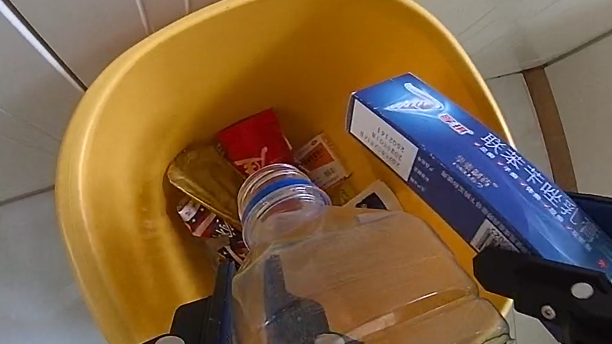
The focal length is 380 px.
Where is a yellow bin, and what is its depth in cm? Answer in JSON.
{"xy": [102, 139], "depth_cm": 16.9}
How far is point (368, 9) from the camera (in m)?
0.190
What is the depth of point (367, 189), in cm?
31.5
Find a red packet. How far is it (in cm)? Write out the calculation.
Location: (255, 145)
Endpoints: (228, 158), (284, 133)
Size in the image = sqrt((284 - 228)^2 + (158 - 133)^2) = 61 px
Actual size: about 5.6 cm
Distance from the camera = focal length * actual size / size in the image = 380 * 5.6 / 61 = 34.9 cm
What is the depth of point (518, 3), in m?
0.263
